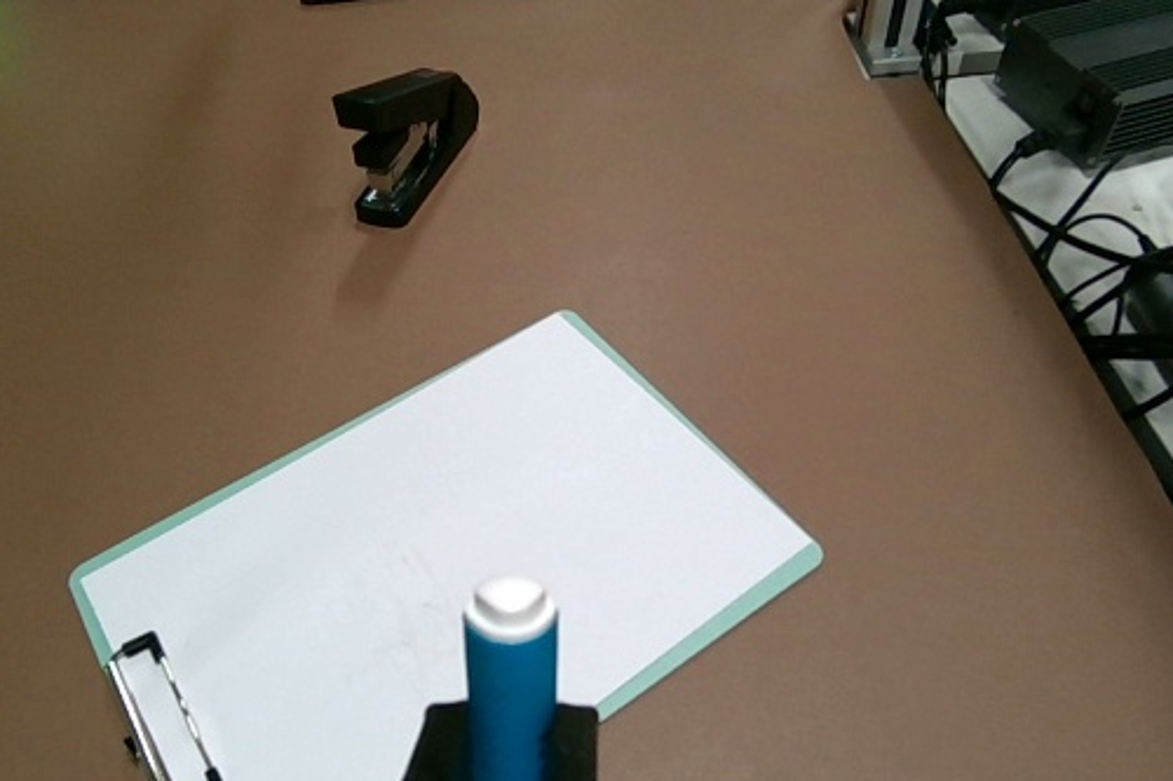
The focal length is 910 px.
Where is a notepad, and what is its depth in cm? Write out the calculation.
Pixel: (301, 596)
Endpoints: (155, 740), (712, 444)
Span in the image = √((712 - 155)² + (740 - 444)²) = 631 px
Real span ≈ 30.0 cm
Distance = focal length × real span / span in the image = 910 × 30.0 / 631 = 43.3 cm
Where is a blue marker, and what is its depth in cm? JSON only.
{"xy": [510, 613], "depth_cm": 14.9}
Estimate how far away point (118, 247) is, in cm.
62.4
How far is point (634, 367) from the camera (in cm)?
52.5
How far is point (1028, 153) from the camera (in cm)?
60.8
